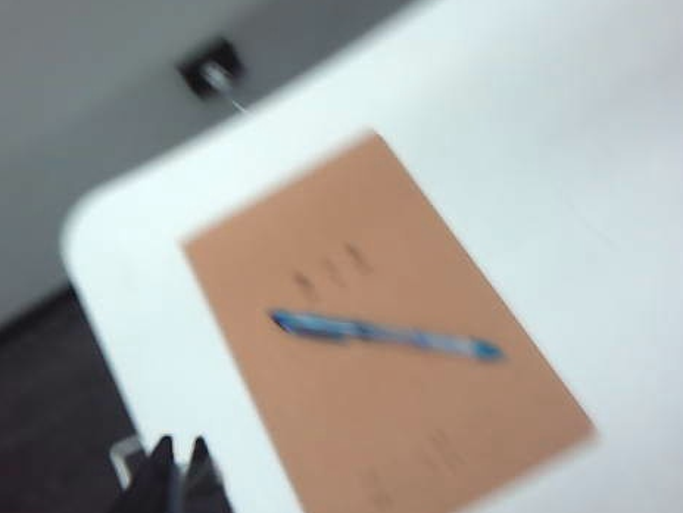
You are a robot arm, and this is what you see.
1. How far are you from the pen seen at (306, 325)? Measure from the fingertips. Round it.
0.38 m
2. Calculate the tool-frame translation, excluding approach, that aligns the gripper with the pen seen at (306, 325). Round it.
right 0.05 m; down 0.23 m
